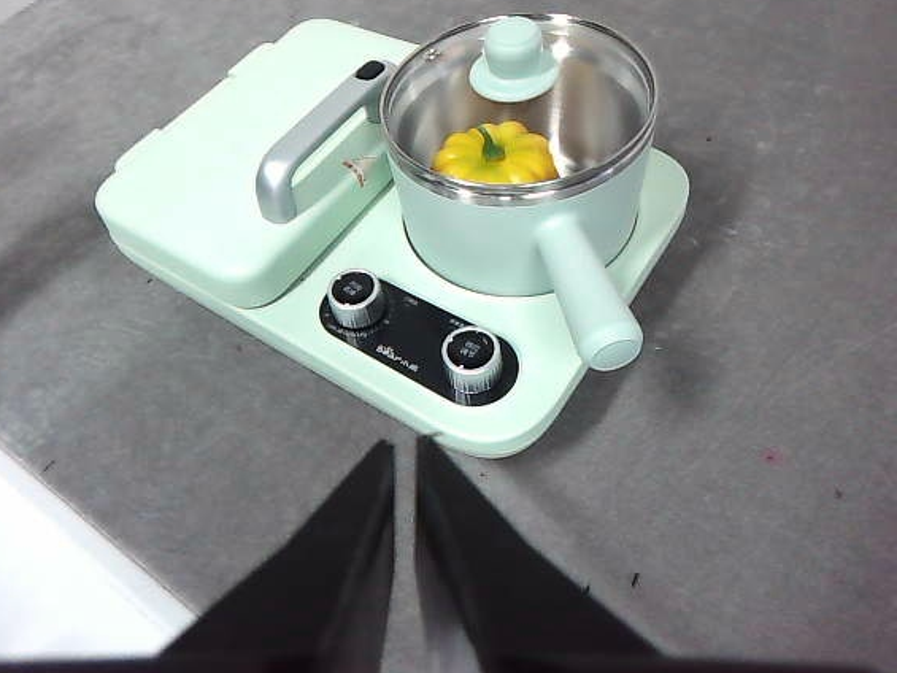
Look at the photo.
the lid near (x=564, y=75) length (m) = 0.153
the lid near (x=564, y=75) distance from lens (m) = 0.421
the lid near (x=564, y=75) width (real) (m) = 0.103
